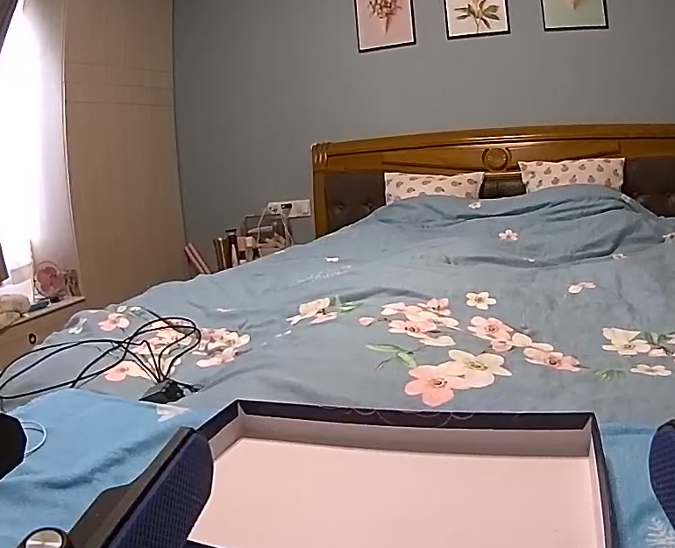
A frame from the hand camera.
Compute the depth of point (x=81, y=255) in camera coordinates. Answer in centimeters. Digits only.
246.3
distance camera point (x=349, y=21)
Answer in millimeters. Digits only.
2488
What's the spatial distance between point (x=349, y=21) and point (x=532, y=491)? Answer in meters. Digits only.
2.584
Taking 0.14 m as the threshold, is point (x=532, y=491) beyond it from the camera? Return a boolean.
true
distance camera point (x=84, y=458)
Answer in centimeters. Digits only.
42.1
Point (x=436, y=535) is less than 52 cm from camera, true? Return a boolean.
true
